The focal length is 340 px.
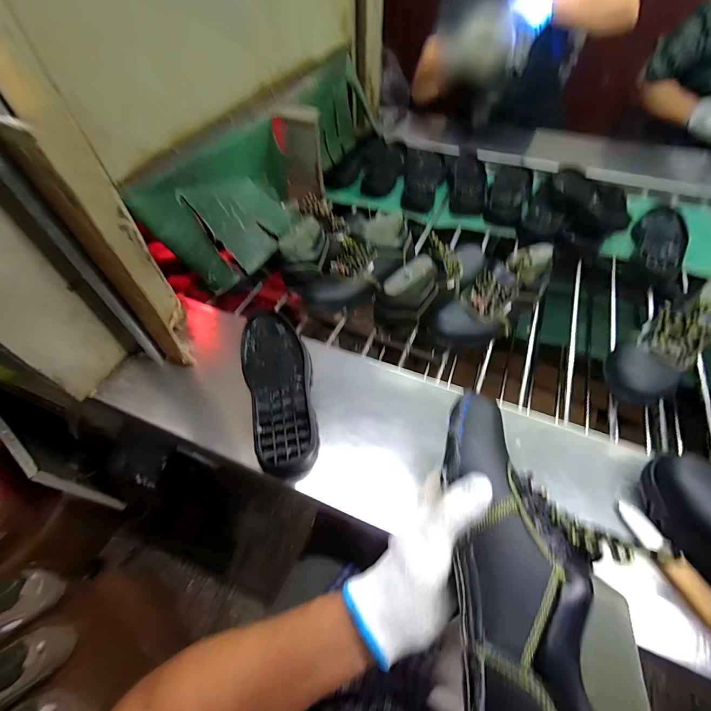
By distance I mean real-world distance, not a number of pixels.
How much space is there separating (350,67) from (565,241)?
0.750 m

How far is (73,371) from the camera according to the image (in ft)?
1.638

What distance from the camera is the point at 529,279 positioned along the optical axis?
62.9 centimetres

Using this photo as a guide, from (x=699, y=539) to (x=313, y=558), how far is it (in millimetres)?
523

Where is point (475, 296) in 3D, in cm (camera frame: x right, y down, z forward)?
(21.2, -10.5, 60.9)

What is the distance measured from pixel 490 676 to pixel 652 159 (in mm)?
1529

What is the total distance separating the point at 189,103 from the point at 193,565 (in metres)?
1.121

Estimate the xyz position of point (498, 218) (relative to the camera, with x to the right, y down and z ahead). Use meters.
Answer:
(0.359, -0.344, 0.863)

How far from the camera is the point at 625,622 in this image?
0.236m

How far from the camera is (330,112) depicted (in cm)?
93.7

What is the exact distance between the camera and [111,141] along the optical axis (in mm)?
469

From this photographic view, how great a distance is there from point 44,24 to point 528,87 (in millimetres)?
1291

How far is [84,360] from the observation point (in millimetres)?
506

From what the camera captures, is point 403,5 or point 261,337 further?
point 403,5

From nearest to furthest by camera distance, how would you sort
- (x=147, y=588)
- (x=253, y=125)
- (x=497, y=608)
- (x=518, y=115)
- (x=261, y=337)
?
(x=497, y=608)
(x=261, y=337)
(x=253, y=125)
(x=147, y=588)
(x=518, y=115)

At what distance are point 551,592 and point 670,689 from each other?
1097mm

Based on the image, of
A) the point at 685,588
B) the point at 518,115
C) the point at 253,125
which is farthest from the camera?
the point at 518,115

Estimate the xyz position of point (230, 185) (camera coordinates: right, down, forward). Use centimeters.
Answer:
(-23.8, -32.3, 65.3)

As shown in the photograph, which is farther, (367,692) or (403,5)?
(403,5)

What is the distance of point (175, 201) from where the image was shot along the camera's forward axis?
57.9 cm

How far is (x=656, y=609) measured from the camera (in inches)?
19.29

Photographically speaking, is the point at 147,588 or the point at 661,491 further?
the point at 147,588

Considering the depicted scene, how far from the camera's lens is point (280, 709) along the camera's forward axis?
27.5 cm
